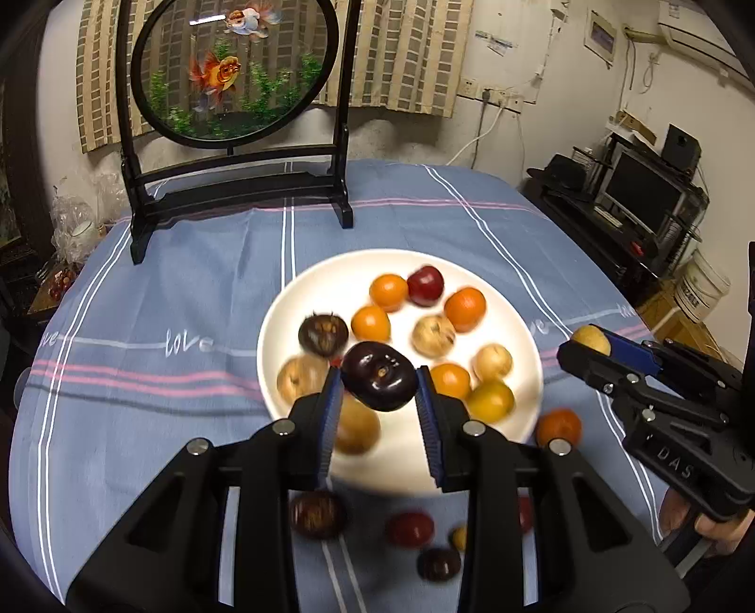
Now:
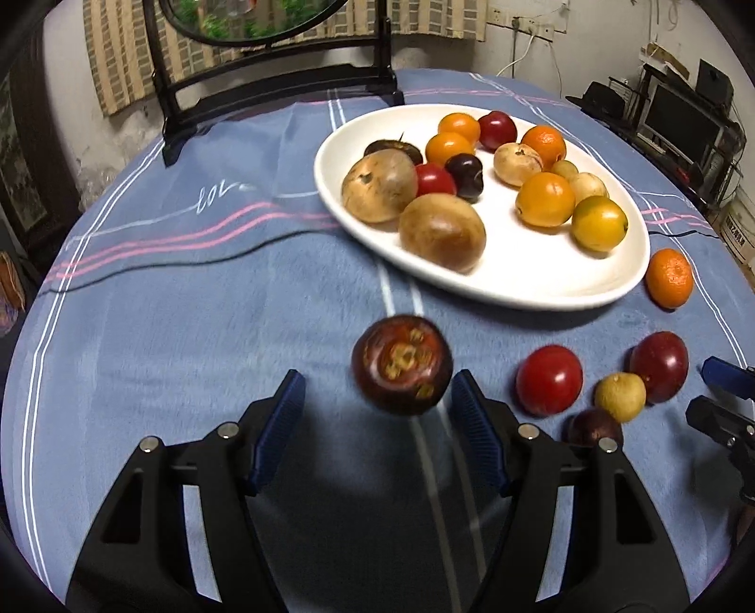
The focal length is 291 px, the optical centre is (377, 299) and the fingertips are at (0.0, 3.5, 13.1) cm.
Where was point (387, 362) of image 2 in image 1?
[305, 517]
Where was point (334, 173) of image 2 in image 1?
[273, 356]
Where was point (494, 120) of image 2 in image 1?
[424, 277]
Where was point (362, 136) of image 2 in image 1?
[300, 301]
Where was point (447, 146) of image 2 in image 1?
[368, 324]
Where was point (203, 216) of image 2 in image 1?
[171, 361]
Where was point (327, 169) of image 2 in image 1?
[267, 353]
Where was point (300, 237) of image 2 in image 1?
[248, 416]
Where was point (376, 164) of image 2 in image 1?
[302, 372]
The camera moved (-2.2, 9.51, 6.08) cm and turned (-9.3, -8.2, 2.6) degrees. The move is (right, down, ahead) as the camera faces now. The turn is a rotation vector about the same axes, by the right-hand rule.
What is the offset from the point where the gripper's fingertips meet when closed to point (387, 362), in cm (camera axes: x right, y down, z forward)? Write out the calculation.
Match in image 1: (305, 517)
Lens distortion: too large to triangulate
Estimated depth: about 10.7 cm
Right of the camera = (x - centre x) * depth / focal length = (387 - 377) * 10.7 / 291 = 0.4 cm
Down from the camera = (y - centre y) * depth / focal length = (362 - 299) * 10.7 / 291 = 2.3 cm
Offset = (right, down, depth) - fingertips = (0.4, 2.3, 10.7) - (0.0, 3.5, 13.1) = (0.4, -1.2, -2.4) cm
Between the fingers? maybe
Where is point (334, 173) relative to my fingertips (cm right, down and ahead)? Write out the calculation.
Match in image 1: (273, 356)
Lens distortion: too large to triangulate
Estimated depth: about 17.8 cm
Right of the camera: about -2.8 cm
Down from the camera: about -8.3 cm
Offset = (right, down, depth) - fingertips = (-2.8, -8.3, 17.8) - (0.0, 3.5, 13.1) = (-2.8, -11.8, 4.7) cm
Between the fingers? no
